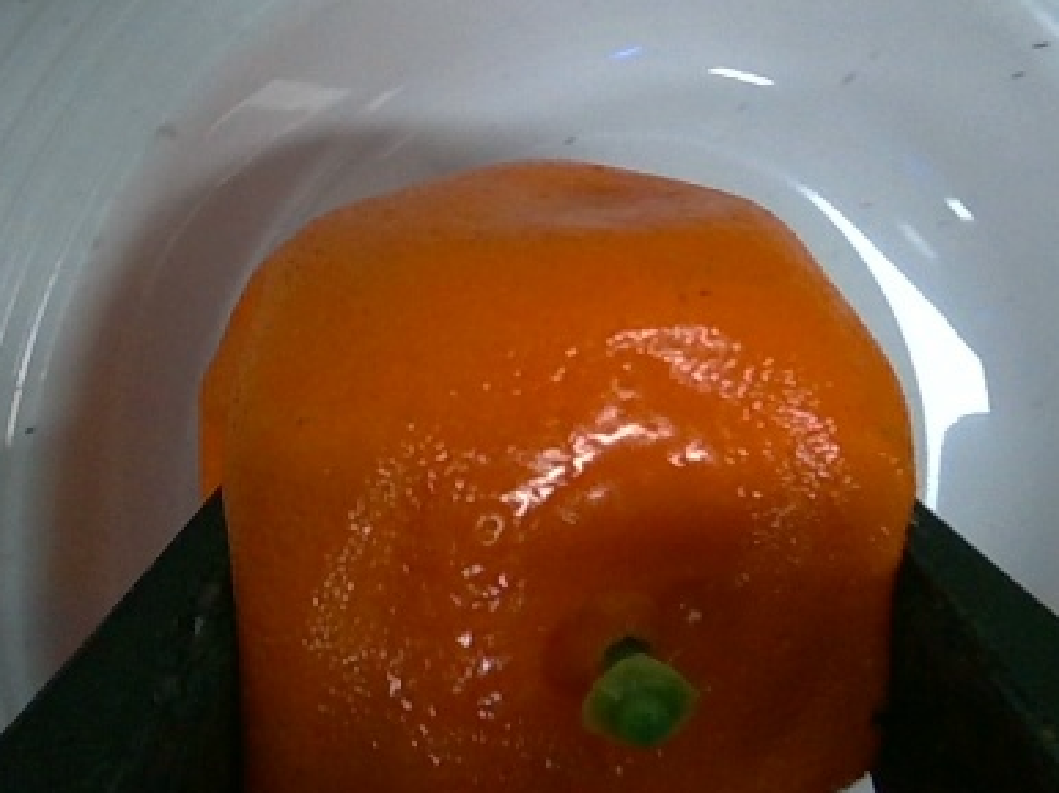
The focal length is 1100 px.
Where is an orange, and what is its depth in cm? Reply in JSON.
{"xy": [544, 421], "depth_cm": 7.6}
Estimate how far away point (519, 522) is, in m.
0.075
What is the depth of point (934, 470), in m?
0.165
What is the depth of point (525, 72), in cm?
14.8
